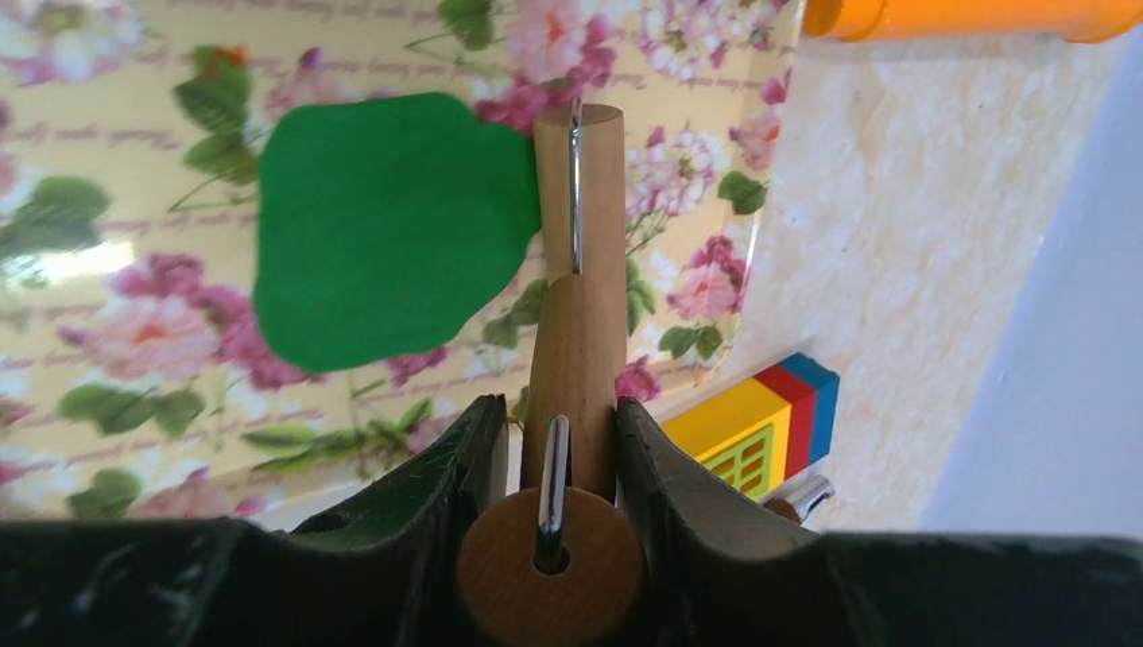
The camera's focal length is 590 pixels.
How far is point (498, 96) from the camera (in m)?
0.196
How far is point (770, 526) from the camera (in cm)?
7.1
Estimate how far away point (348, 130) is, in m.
0.176
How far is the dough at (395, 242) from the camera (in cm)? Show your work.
True size: about 9.0 cm
Edges: (379, 99), (408, 354)
Size in pixels = sqrt((408 - 379)^2 + (354 - 99)^2) = 257 px
Distance = focal length * true size / size in pixels = 590 * 9.0 / 257 = 20.7 cm
